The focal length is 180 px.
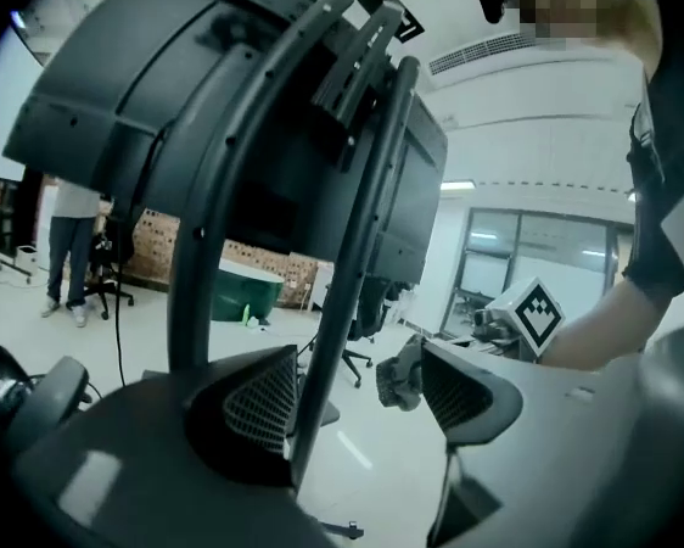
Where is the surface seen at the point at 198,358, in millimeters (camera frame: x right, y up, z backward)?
(-163, -98, -176)

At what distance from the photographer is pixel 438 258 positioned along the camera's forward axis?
325.8cm

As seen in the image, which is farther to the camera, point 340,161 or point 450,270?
point 450,270

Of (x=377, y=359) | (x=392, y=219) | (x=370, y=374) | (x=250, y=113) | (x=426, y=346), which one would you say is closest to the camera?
(x=426, y=346)

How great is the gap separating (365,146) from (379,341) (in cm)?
255.8

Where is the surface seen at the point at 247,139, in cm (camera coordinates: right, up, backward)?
(-10.1, 13.6, -15.3)

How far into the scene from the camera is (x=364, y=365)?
1815 millimetres

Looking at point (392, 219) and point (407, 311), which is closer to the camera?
point (392, 219)

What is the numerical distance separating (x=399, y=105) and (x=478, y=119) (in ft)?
5.927

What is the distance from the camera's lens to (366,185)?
27.0 centimetres

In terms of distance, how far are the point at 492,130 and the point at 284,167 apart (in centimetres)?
237.2

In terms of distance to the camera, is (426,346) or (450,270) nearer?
(426,346)

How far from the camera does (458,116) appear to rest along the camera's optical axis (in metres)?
1.171

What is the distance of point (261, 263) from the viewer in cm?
249.2

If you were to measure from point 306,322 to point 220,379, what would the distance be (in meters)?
2.623

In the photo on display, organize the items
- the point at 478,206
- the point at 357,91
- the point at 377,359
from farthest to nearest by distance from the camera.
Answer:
the point at 478,206 > the point at 377,359 > the point at 357,91

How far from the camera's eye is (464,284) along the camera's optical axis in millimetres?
3055

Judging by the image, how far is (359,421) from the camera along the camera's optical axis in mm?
1110

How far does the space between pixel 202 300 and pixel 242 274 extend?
6.331 ft

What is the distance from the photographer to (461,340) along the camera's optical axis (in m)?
0.200

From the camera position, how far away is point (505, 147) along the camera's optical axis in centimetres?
151.3

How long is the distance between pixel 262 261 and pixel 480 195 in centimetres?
393.0

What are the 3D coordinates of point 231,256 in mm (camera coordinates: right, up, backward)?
(-1443, 211, -2243)
